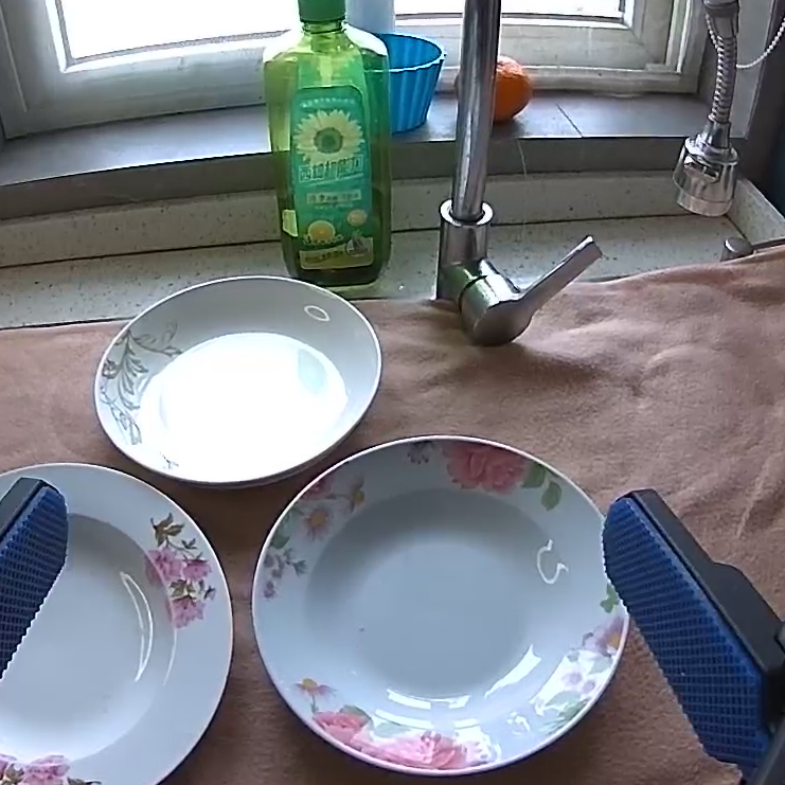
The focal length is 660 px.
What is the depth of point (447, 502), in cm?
33.3
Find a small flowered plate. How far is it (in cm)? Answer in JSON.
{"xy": [438, 604], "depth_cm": 30.1}
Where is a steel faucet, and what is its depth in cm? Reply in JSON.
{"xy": [475, 143], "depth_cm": 40.5}
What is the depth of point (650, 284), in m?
0.47
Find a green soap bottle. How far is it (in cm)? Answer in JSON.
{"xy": [328, 154], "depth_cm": 46.8}
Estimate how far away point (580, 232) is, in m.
0.60
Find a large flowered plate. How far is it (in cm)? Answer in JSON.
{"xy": [74, 641], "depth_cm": 28.5}
